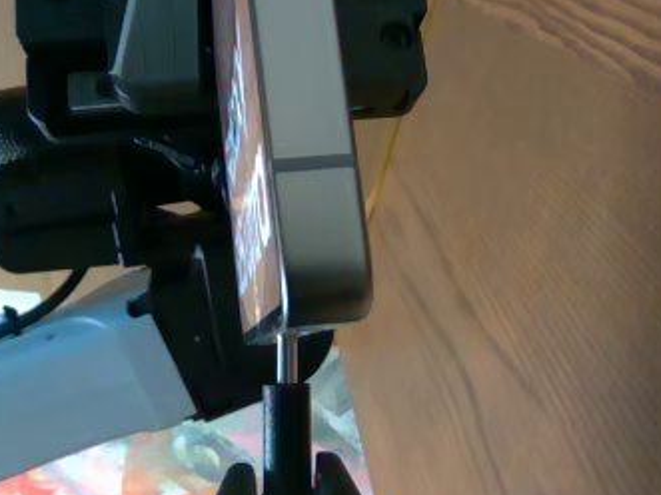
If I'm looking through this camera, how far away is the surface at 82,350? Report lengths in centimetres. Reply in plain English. That's 24.1 cm.
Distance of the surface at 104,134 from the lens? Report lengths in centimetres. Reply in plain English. I'd say 16.9 cm.
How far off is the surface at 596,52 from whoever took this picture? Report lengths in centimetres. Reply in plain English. Its depth is about 40.0 cm.
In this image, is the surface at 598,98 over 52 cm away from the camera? No
